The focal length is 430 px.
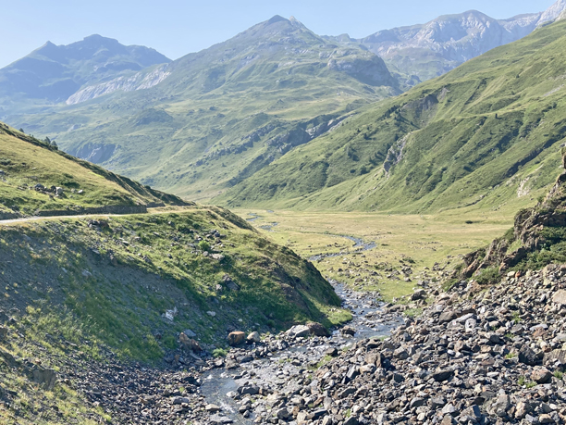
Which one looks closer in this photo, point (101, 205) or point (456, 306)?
point (456, 306)

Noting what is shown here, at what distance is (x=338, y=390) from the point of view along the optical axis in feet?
109

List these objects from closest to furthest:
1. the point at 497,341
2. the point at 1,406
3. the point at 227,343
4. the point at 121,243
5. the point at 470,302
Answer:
the point at 1,406 → the point at 497,341 → the point at 470,302 → the point at 227,343 → the point at 121,243

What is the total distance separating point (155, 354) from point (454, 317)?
3025 centimetres

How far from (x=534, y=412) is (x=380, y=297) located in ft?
177

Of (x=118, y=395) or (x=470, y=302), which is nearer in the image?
(x=118, y=395)

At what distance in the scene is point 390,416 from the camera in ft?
89.2

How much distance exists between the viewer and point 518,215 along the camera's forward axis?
5453 centimetres

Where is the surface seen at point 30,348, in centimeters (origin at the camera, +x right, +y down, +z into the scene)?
(-2060, 1112, 3488)

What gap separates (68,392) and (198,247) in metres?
40.9

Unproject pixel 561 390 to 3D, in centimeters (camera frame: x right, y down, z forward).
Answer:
(1554, 991, 2375)

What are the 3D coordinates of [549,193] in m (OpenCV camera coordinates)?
(33.52, -2.43, 53.53)

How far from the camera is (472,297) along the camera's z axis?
4692 cm

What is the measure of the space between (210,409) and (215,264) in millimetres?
32478

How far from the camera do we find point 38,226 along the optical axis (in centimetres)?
5303

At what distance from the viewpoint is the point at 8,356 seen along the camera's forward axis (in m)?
30.8

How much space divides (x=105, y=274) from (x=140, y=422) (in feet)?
82.0

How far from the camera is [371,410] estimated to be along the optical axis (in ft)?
94.3

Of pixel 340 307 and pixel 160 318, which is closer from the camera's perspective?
pixel 160 318

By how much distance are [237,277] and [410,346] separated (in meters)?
35.1

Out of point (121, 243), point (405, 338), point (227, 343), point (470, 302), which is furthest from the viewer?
point (121, 243)

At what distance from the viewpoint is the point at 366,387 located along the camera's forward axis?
3138cm

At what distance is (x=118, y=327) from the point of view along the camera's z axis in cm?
4556
